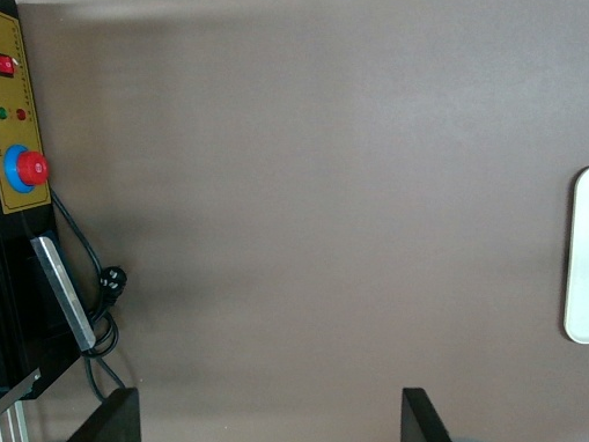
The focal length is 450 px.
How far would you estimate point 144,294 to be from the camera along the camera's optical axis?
635mm

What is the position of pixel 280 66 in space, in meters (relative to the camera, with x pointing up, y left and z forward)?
(0.195, 0.017, 0.575)

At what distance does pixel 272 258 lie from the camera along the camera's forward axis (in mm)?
619

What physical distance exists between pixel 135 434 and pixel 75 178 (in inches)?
21.23

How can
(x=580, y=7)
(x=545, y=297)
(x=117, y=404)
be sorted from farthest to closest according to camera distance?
(x=545, y=297) → (x=580, y=7) → (x=117, y=404)

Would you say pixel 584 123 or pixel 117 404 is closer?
pixel 117 404

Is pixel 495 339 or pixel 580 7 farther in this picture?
pixel 495 339

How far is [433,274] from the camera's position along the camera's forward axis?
616 mm

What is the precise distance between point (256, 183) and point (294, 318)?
7.81 inches

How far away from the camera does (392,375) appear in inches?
25.45

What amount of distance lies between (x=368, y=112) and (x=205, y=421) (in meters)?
0.504

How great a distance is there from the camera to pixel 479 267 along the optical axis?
61.1 centimetres

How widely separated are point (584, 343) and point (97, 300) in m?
0.695

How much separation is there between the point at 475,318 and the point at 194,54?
0.521 meters

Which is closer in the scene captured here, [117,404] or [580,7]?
[117,404]

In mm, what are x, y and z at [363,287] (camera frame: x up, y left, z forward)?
(-93, -98, 624)

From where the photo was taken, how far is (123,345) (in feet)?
2.144

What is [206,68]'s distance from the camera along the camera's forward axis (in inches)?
22.79

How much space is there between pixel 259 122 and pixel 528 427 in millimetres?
603

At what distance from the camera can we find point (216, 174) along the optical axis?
1.967 feet

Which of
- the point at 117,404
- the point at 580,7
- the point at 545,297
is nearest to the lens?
the point at 117,404

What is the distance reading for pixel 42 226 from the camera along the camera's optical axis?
57.3 cm

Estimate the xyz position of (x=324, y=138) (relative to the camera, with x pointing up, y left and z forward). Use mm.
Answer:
(108, -40, 588)
